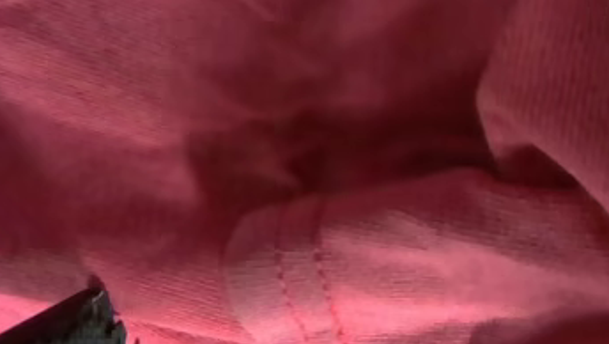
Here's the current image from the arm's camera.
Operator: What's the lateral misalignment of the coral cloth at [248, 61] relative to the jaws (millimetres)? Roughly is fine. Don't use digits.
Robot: left: twenty millimetres
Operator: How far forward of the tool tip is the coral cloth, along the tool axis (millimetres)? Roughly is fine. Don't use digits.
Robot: nine millimetres
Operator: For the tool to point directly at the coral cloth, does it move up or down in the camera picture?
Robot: up
